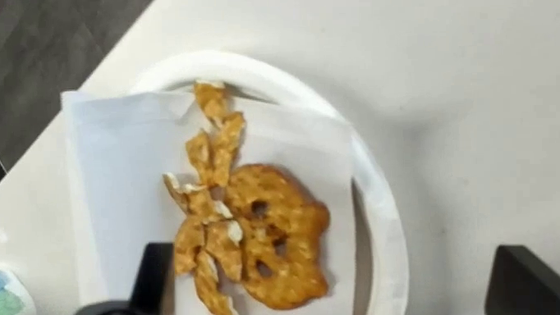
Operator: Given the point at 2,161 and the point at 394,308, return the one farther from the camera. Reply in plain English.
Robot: Of the point at 2,161 and the point at 394,308, the more remote from the camera is the point at 2,161.
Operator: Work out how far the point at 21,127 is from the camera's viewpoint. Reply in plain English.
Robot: The z-distance from the camera to the point at 21,127 is 2040 mm.
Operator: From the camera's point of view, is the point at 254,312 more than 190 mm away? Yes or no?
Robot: Yes
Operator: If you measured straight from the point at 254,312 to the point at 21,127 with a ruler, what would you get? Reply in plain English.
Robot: The point at 254,312 and the point at 21,127 sit about 2010 mm from each other.
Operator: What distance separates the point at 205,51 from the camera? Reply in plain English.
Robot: The camera sees the point at 205,51 at a depth of 223 mm.
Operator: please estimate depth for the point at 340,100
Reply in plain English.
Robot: The point at 340,100 appears at a camera distance of 219 mm.
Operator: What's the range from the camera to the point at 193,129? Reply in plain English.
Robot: The camera sees the point at 193,129 at a depth of 240 mm.
